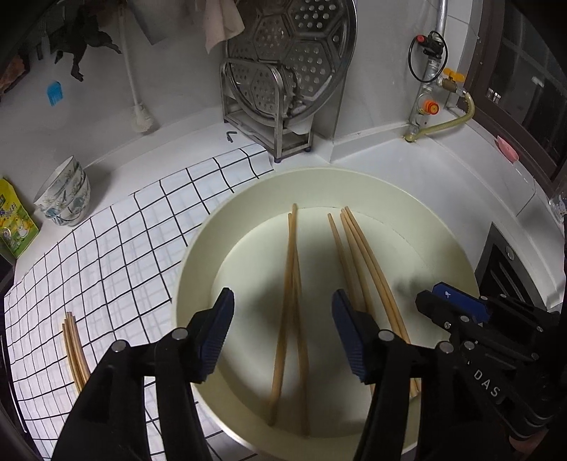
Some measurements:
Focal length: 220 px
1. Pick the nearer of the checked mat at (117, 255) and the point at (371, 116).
checked mat at (117, 255)
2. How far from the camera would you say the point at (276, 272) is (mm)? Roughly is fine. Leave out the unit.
222
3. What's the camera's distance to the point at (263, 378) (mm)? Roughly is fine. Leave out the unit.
162
